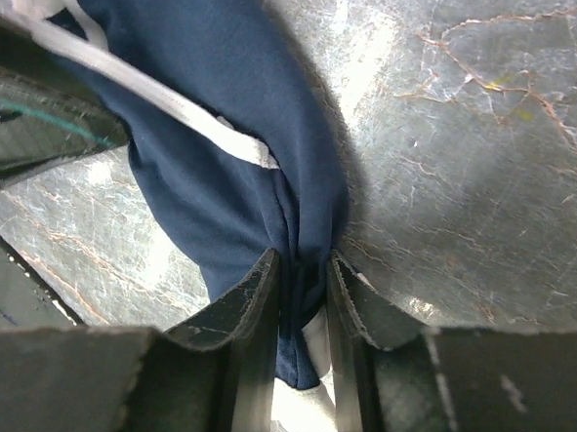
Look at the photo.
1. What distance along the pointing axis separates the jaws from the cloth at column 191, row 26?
6.4 centimeters
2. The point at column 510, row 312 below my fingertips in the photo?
Yes
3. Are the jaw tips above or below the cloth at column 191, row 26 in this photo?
Below
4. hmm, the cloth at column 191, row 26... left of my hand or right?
Left
